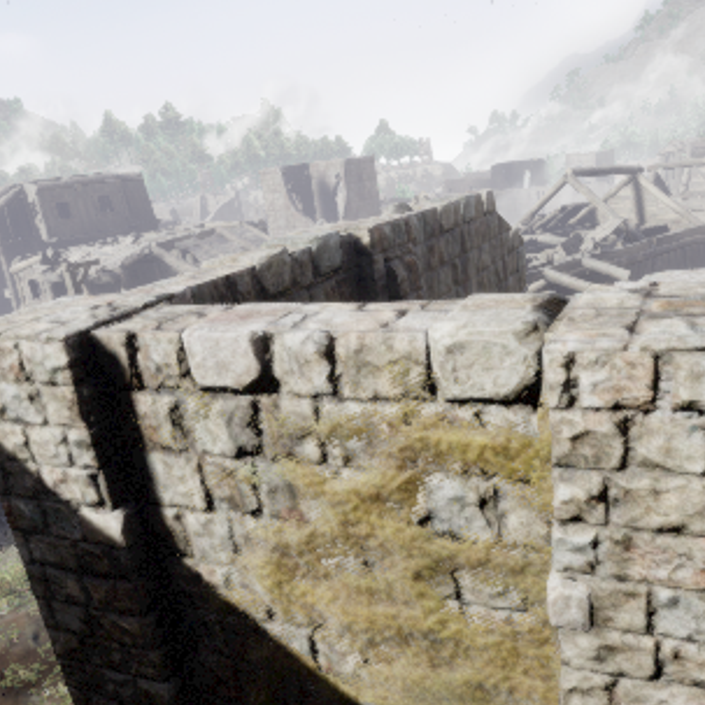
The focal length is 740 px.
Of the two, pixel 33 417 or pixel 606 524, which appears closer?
pixel 606 524

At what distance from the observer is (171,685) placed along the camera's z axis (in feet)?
20.2

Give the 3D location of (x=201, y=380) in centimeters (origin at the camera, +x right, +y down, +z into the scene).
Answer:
(-103, 22, 524)

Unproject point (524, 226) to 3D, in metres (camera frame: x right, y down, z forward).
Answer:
(9.27, -6.48, 40.44)

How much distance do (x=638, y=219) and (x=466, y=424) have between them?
38.7 meters

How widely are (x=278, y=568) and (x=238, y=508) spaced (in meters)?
0.54

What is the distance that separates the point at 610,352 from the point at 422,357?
1201 mm

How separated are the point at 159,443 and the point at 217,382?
858 mm

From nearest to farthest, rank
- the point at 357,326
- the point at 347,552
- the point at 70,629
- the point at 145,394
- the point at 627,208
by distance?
the point at 357,326 → the point at 347,552 → the point at 145,394 → the point at 70,629 → the point at 627,208

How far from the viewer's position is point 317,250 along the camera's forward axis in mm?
8908

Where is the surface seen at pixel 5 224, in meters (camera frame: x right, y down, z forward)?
(-22.53, -7.96, 52.09)

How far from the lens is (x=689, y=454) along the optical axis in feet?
11.6

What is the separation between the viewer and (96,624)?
6.28 m

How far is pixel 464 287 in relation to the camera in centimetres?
1350

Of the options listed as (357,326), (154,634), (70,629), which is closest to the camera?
(357,326)

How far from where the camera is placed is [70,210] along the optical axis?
4525 centimetres

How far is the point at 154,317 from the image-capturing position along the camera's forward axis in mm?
5824

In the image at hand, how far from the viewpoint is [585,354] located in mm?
3647

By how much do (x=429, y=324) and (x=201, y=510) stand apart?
7.91ft

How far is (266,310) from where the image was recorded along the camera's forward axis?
5457 millimetres

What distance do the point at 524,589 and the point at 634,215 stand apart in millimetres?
38858

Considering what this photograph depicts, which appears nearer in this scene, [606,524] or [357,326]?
[606,524]

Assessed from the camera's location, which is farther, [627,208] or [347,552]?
[627,208]
